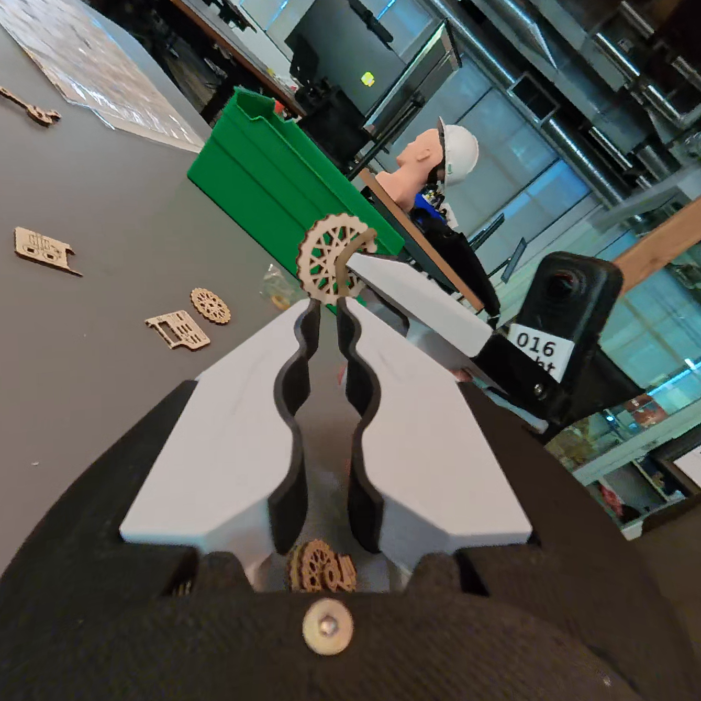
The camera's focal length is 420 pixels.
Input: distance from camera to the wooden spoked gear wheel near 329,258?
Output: Approx. 5.8 inches.
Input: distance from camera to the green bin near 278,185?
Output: Approx. 17.2 inches.
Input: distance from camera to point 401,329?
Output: Approx. 7.1 inches.
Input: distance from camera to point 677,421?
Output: Approx. 135.1 inches.
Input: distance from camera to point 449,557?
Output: Approx. 2.5 inches.
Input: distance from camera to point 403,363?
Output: Approx. 4.0 inches.
